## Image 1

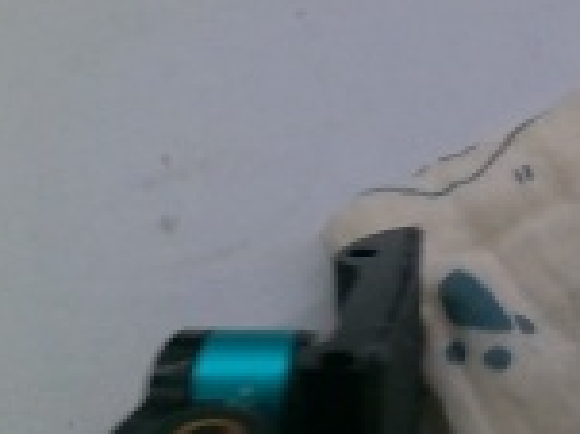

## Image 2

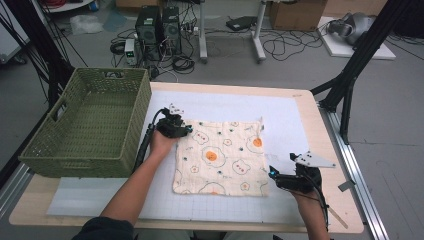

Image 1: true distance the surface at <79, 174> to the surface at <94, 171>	2 mm
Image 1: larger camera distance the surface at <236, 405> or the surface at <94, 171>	The surface at <94, 171>
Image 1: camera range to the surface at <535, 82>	132 mm
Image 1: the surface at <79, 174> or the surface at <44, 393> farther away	The surface at <79, 174>
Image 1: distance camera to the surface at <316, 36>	146 mm
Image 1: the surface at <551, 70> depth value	133 mm
